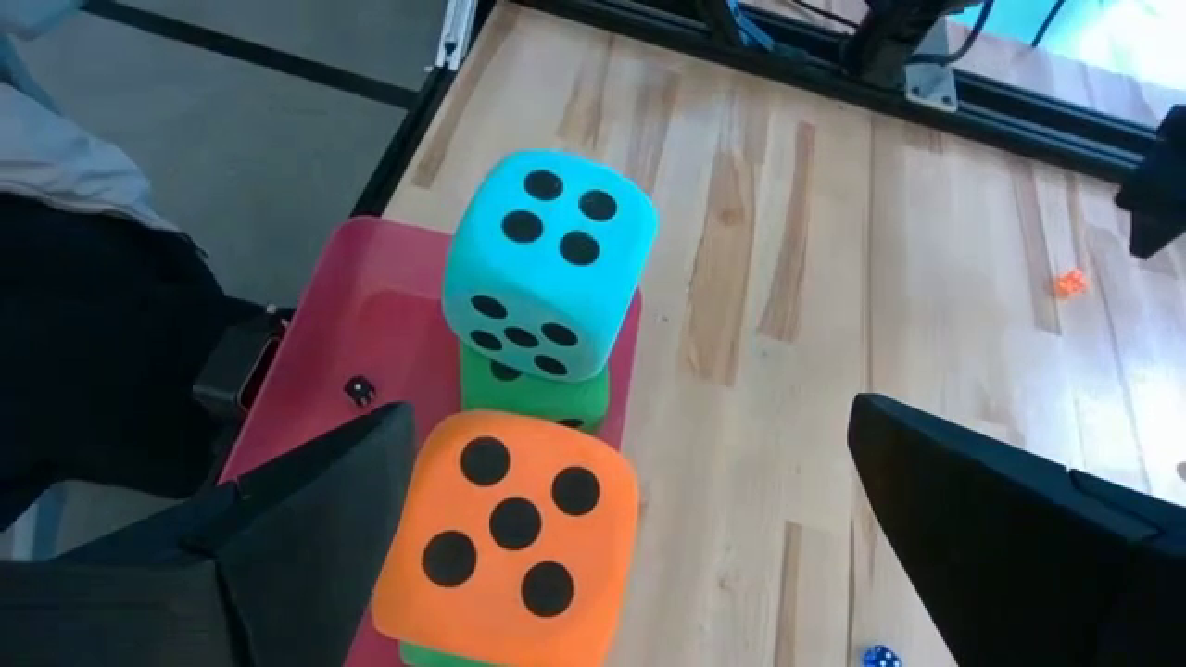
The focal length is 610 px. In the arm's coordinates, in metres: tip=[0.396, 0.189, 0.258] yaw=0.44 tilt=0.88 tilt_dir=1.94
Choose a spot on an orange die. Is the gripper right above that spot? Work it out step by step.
Orange die: at (510, 538)
Going straight down, the gripper lands at: (592, 543)
Error right in the picture ≈ -0.027 m
Error up in the picture ≈ 0.001 m
Picture right, in the arm's axes = (cos(yaw), sin(yaw)) = (cos(0.44), sin(0.44)) = (0.905, 0.426)
Picture up, in the arm's axes = (-sin(yaw), cos(yaw)) = (-0.426, 0.905)
Move = error right × picture right + error up × picture up = -0.027 × (0.905, 0.426) + 0.001 × (-0.426, 0.905) = (-0.025, -0.011) m
Target = tip + move = (0.396, 0.189) + (-0.025, -0.011) = (0.371, 0.178) m
Distance to move = √((-0.025)² + (-0.011)²) = 0.027 m
Lined up (within 0.02 m)? 0.027 ≥ 0.02, so no
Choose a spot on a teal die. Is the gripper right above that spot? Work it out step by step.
Teal die: at (547, 251)
Going straight down, the gripper lands at: (592, 543)
Error right in the picture ≈ -0.019 m
Error up in the picture ≈ 0.114 m
Picture right, in the arm's axes = (cos(yaw), sin(yaw)) = (cos(0.44), sin(0.44)) = (0.905, 0.426)
Picture up, in the arm's axes = (-sin(yaw), cos(yaw)) = (-0.426, 0.905)
Move = error right × picture right + error up × picture up = -0.019 × (0.905, 0.426) + 0.114 × (-0.426, 0.905) = (-0.066, 0.095) m
Target = tip + move = (0.396, 0.189) + (-0.066, 0.095) = (0.330, 0.284) m
Distance to move = √((-0.066)² + 0.095²) = 0.116 m
Lined up (within 0.02 m)? 0.116 ≥ 0.02, so no
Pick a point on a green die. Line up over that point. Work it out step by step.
Green die: at (538, 393)
Going straight down, the gripper lands at: (592, 543)
Error right in the picture ≈ -0.020 m
Error up in the picture ≈ 0.086 m
Picture right, in the arm's axes = (cos(yaw), sin(yaw)) = (cos(0.44), sin(0.44)) = (0.905, 0.426)
Picture up, in the arm's axes = (-sin(yaw), cos(yaw)) = (-0.426, 0.905)
Move = error right × picture right + error up × picture up = -0.020 × (0.905, 0.426) + 0.086 × (-0.426, 0.905) = (-0.055, 0.069) m
Target = tip + move = (0.396, 0.189) + (-0.055, 0.069) = (0.341, 0.258) m
Distance to move = √((-0.055)² + 0.069²) = 0.088 m
Lined up to begin with (within 0.02 m)? 0.088 ≥ 0.02, so no
